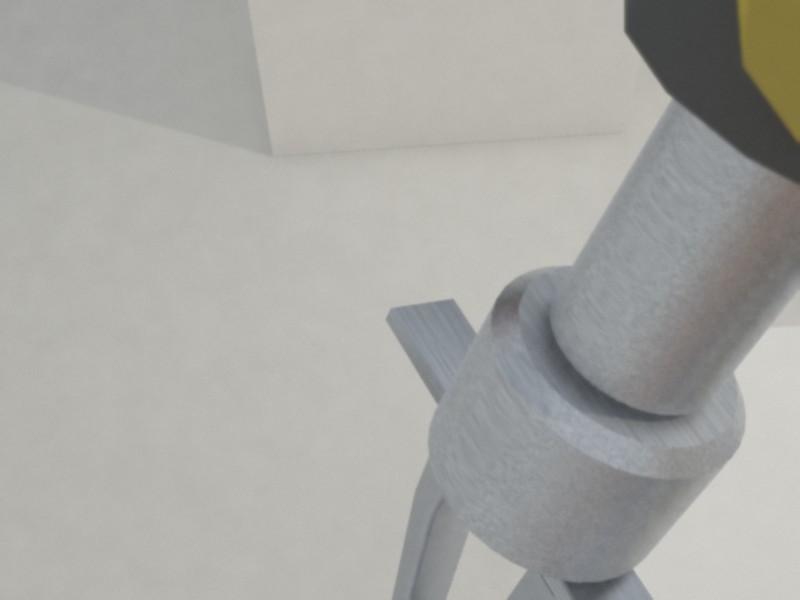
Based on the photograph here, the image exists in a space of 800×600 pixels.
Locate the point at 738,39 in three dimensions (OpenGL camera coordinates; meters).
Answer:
(0.053, 0.041, -0.180)

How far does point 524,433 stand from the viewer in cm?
24.9

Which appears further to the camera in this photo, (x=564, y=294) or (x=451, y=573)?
(x=451, y=573)

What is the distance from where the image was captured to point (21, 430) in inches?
64.01

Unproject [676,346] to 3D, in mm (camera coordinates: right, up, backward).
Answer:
(56, -9, -233)

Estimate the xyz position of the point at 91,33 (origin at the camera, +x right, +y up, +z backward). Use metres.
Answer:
(-0.548, 0.473, -2.024)

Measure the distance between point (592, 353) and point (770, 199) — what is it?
0.177 feet

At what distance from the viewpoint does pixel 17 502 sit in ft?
5.15

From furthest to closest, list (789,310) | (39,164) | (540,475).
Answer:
1. (39,164)
2. (789,310)
3. (540,475)

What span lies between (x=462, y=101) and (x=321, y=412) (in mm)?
544

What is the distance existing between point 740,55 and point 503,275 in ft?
5.18

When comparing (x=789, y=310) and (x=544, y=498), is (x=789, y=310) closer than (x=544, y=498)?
No

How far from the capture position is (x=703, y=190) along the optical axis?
0.698 ft

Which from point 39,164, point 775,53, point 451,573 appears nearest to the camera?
point 775,53

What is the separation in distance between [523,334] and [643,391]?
0.03 m

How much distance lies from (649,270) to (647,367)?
0.02 metres

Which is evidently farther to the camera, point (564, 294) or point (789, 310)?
point (789, 310)

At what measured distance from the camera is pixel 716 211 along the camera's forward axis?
21.3 cm

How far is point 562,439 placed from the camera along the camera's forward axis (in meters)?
0.24

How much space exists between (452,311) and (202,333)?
1408mm

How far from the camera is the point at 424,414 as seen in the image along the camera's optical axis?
163.5cm

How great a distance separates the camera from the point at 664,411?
0.808 feet

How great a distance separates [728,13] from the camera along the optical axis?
0.590 ft
